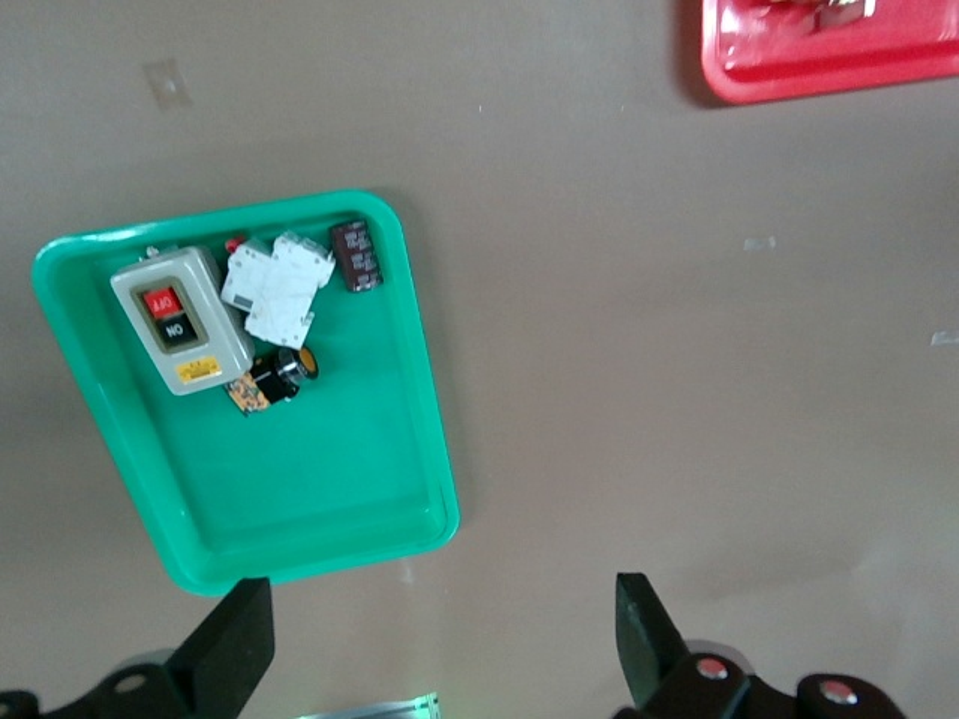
In actual dimensions, is the switch box seen at column 198, row 345 or the green tray seen at column 331, row 480 shorter in length?
switch box
What displacement of the red tray seen at column 764, row 53, in camera-frame left/right, up/down and forward/back, would make it coincide with the switch box seen at column 198, row 345? [cm] Use signs: + is right and up and forward.
(-42.1, -22.6, -2.6)
From the camera's view, to reach the red tray seen at column 764, row 53, which way must the green tray seen at column 331, row 480 travel horizontally?
right
To drag the green tray seen at column 331, row 480 across to the red tray seen at column 764, row 53, does it go up or down in the image?
up
